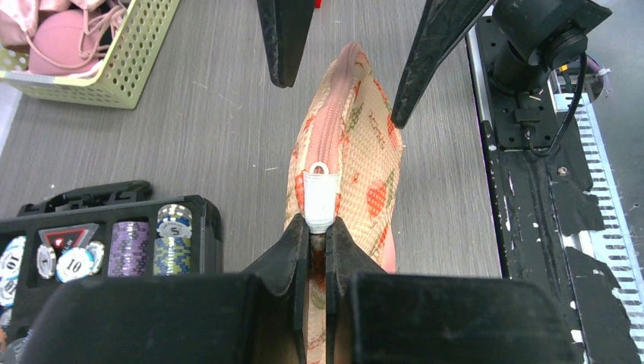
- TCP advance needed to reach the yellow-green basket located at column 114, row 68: 32 centimeters
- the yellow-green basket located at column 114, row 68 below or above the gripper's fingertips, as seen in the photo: above
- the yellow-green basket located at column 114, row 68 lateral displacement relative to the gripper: left 28 centimeters
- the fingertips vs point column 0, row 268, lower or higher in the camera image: higher
